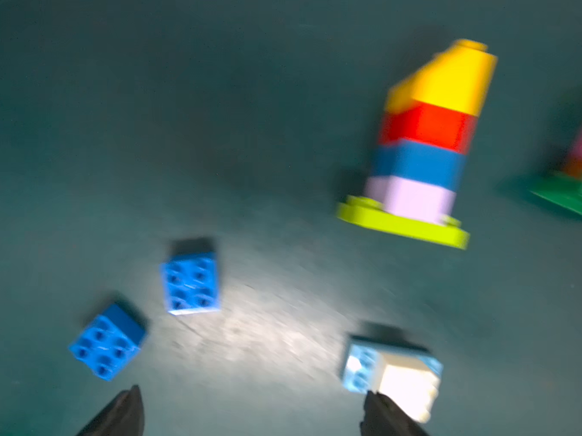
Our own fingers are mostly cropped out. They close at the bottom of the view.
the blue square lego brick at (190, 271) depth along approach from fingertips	91 millimetres.
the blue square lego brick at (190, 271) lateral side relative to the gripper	Left.
